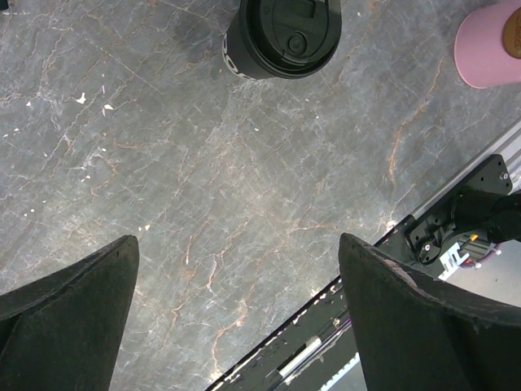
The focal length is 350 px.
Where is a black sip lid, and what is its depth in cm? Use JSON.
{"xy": [292, 26], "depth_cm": 27.1}
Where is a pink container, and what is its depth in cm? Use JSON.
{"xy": [517, 36], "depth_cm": 40.1}
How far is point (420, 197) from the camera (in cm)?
49.7
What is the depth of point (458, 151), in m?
0.51
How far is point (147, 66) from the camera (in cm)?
35.5
